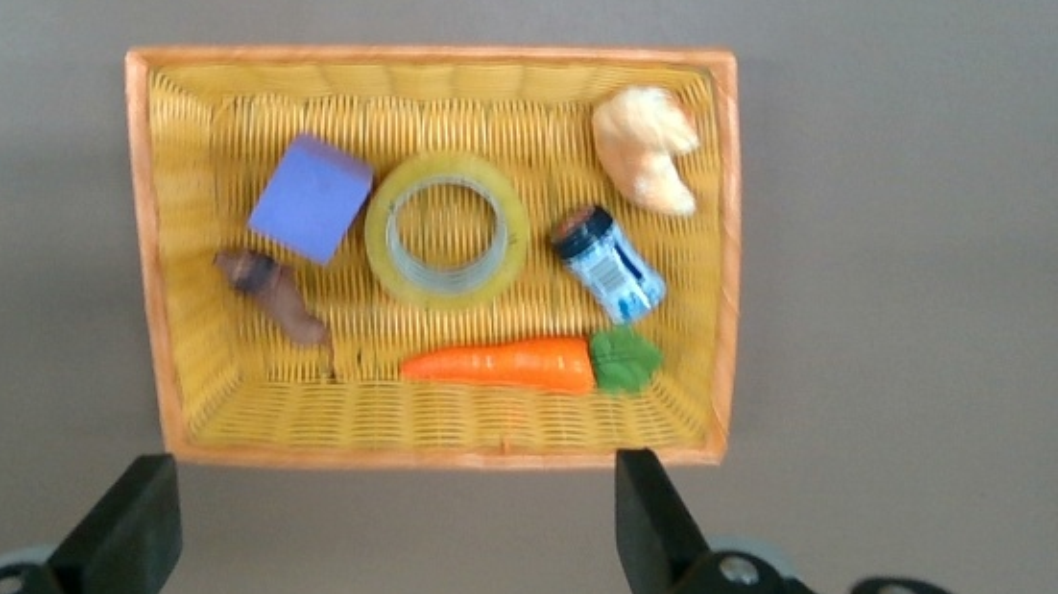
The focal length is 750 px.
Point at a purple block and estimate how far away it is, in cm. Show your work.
Pixel: (317, 189)
Opposite edges: (287, 244), (339, 150)
Size in pixels = √((339 - 287)² + (244 - 150)²) = 107 px
Real size ≈ 7.3 cm
Depth = focal length · real size / size in pixels = 750 · 7.3 / 107 = 51.2 cm
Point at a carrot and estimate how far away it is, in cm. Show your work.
Pixel: (548, 362)
Opposite edges: (402, 365), (590, 365)
Size in pixels = 590 - 402 = 188 px
Real size ≈ 13.9 cm
Depth = focal length · real size / size in pixels = 750 · 13.9 / 188 = 55.5 cm
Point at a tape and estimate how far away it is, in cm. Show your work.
Pixel: (475, 283)
Opposite edges: (365, 231), (529, 231)
Size in pixels = 529 - 365 = 164 px
Real size ≈ 11.4 cm
Depth = focal length · real size / size in pixels = 750 · 11.4 / 164 = 52.1 cm
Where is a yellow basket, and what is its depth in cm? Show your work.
Pixel: (216, 112)
Opposite edges: (143, 256), (738, 256)
Size in pixels = 738 - 143 = 595 px
Real size ≈ 39.3 cm
Depth = focal length · real size / size in pixels = 750 · 39.3 / 595 = 49.5 cm
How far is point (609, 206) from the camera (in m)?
0.542
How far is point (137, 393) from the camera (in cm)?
57.2
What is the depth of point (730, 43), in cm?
53.3
